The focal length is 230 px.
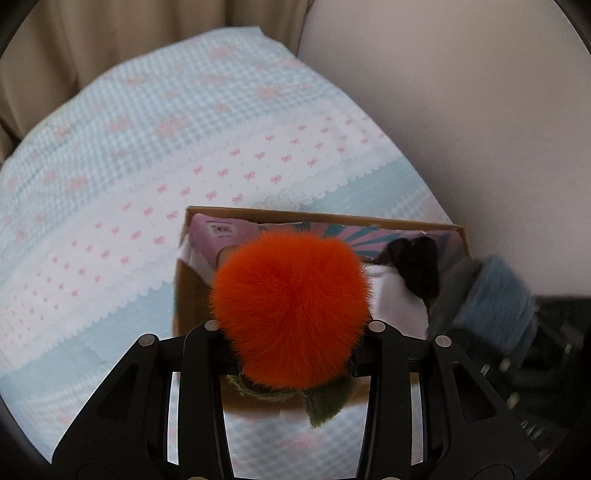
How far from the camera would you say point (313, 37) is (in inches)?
21.21

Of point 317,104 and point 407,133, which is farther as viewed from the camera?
point 407,133

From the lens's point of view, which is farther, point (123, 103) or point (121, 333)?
point (123, 103)

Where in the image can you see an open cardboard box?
[325,214]

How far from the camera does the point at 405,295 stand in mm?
210

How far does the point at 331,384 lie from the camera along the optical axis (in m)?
0.069

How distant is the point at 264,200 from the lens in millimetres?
286

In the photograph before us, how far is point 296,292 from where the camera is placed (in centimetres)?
6.8

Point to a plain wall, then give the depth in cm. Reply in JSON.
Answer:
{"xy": [461, 110], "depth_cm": 33.2}

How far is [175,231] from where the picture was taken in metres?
0.255

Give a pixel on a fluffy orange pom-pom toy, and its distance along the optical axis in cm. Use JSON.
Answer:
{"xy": [291, 306], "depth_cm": 6.7}

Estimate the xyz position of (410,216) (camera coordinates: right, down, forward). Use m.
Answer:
(0.171, -0.017, 0.315)

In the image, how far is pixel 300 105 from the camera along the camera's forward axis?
0.362m

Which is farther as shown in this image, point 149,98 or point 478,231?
point 478,231

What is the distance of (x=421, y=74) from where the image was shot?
36.3 cm

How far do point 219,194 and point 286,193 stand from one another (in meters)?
0.087

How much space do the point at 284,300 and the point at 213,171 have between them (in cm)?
26.9

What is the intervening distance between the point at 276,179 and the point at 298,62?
0.325 meters

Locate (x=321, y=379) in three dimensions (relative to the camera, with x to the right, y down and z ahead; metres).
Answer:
(0.008, 0.049, 0.062)

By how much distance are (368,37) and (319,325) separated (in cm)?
63.5
